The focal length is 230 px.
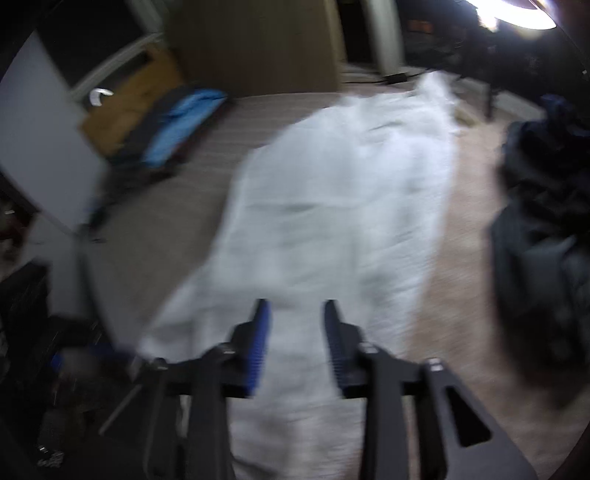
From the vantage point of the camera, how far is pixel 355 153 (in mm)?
263

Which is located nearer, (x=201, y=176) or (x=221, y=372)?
(x=221, y=372)

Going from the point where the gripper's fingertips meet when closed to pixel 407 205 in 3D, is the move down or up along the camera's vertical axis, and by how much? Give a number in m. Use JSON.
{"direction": "up", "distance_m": 0.082}

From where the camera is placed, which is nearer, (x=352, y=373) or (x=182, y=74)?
(x=352, y=373)

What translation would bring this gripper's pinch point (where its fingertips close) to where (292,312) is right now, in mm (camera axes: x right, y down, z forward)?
(-2, 19, 58)

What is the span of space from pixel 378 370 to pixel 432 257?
167 mm

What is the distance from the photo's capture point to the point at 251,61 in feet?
1.227

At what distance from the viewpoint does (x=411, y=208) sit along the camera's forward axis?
220mm

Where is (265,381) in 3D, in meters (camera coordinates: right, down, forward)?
(-0.026, 0.122, 0.180)

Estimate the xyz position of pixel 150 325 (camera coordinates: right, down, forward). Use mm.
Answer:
(-201, 110, 256)

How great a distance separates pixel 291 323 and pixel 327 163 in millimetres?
185

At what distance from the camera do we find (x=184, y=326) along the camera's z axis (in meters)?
0.239

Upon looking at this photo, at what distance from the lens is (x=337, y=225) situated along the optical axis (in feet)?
0.728

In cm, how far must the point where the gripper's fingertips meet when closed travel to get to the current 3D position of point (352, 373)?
6.4

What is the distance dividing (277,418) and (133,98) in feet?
2.879

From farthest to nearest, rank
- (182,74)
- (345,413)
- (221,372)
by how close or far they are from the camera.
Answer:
(182,74), (345,413), (221,372)

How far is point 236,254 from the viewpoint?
0.218 metres

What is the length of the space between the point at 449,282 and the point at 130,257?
1.581 ft

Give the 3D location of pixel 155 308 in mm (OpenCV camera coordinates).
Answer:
(-195, 87, 267)

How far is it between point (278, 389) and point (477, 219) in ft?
0.877

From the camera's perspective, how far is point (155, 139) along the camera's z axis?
36.9 cm

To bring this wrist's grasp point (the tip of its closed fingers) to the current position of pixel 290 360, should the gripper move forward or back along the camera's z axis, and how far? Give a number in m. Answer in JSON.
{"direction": "forward", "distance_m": 0.048}

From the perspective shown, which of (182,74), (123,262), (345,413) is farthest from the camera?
(182,74)

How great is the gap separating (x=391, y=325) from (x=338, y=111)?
11.82 inches

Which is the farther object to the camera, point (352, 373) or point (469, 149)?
point (469, 149)

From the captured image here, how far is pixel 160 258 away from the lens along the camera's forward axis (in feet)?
1.022

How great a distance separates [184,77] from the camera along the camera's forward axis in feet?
1.613
